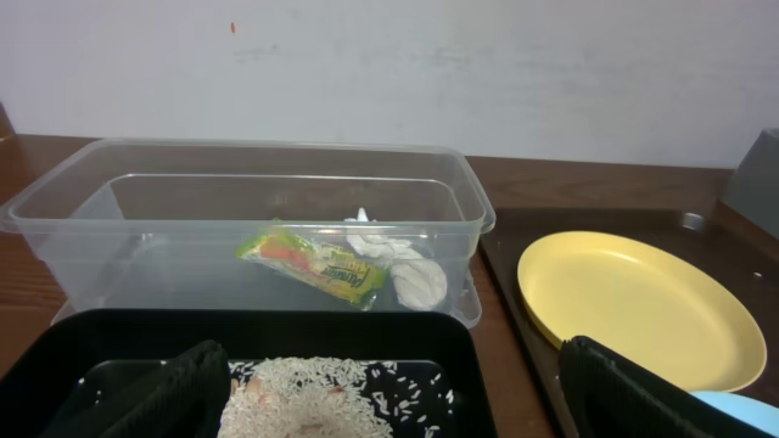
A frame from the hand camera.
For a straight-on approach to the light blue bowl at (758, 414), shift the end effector twenty centimetres right and twelve centimetres down.
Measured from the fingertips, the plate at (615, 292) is thirty-three centimetres away.
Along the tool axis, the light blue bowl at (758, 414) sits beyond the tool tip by eight centimetres.
